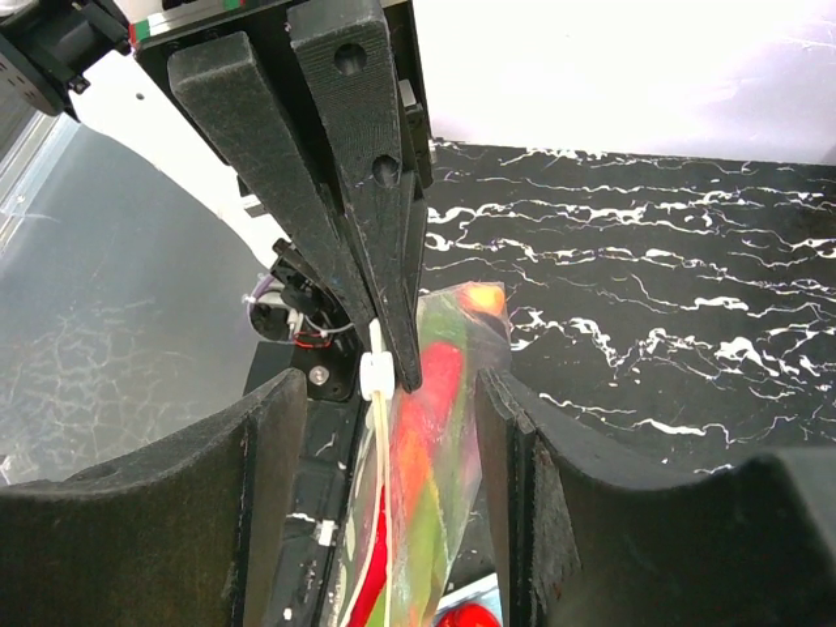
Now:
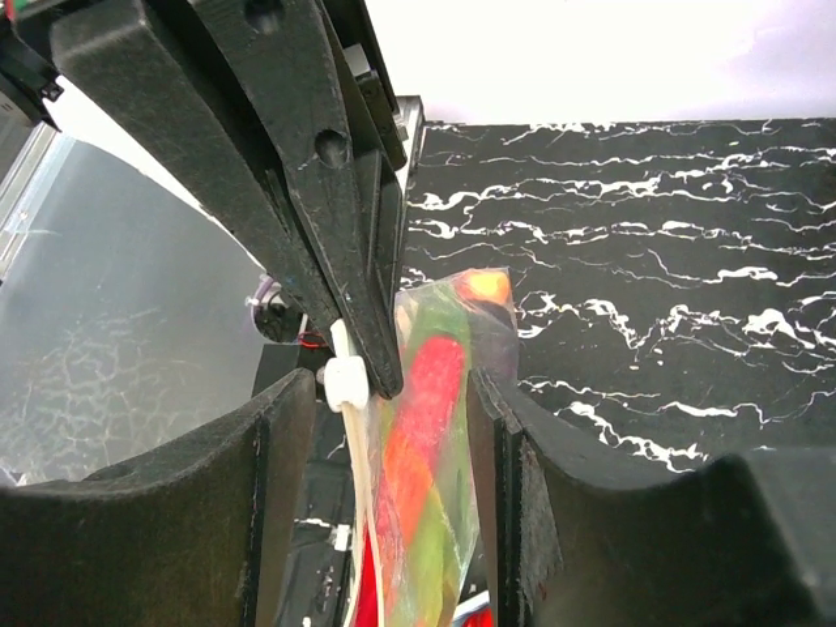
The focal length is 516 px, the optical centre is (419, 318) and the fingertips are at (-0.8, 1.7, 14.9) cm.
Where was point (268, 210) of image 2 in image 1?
[324, 219]
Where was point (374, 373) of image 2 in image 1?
[400, 368]
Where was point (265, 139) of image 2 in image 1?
[330, 158]
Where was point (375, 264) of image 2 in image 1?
[403, 272]
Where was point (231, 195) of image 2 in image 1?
[294, 204]
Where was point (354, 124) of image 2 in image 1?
[403, 150]
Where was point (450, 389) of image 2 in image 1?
[449, 392]
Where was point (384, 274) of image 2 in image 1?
[409, 281]
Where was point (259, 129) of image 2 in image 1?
[322, 149]
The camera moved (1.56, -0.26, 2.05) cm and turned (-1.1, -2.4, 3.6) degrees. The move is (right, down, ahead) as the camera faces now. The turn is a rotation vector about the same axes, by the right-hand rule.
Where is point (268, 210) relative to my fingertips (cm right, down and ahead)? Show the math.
Same point in image 1: (324, 219)
Lens distortion: small
Without the rotation = (324, 219) rotated by (1.1, 2.4, -3.6) degrees = (340, 215)
Disparity in x = 340 − 268 = 72 px
Pixels from centre = 340 − 419 = -79 px
Depth = (focal length × move right − pixels from centre × move ahead) / disparity = (516 × 1.56 − (-79) × 2.05) / 72 = (804.96 − (-161.95)) / 72 = 966.91 / 72 = 13.4 cm
Right of the camera = (x − centre x) × depth / focal length = (268 − 419) × 13.4 / 516 = -3.9 cm
Down from the camera = (y − centre y) × depth / focal length = (210 − 318) × 13.4 / 516 = -2.8 cm
From the fingertips = (right, down, depth) − fingertips = (-3.9, -2.8, 13.4) − (-0.8, 1.7, 14.9) = (-3.1, -4.5, -1.5) cm
Is that point where the fingertips would close? no
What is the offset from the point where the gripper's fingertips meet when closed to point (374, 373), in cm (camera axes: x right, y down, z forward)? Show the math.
Same point in image 1: (400, 368)
Lens distortion: small
Without the rotation = (400, 368) rotated by (1.1, 2.4, -3.6) degrees = (424, 358)
Disparity in x = 424 − 374 = 50 px
Pixels from centre = 424 − 419 = 5 px
Depth = (focal length × move right − pixels from centre × move ahead) / disparity = (516 × 1.56 − 5 × 2.05) / 50 = (804.96 − 10.25) / 50 = 794.71 / 50 = 15.9 cm
Right of the camera = (x − centre x) × depth / focal length = (374 − 419) × 15.9 / 516 = -1.4 cm
Down from the camera = (y − centre y) × depth / focal length = (373 − 318) × 15.9 / 516 = 1.7 cm
From the fingertips = (right, down, depth) − fingertips = (-1.4, 1.7, 15.9) − (-0.8, 1.7, 14.9) = (-0.6, 0.0, 1.0) cm
Is that point where the fingertips would close? maybe
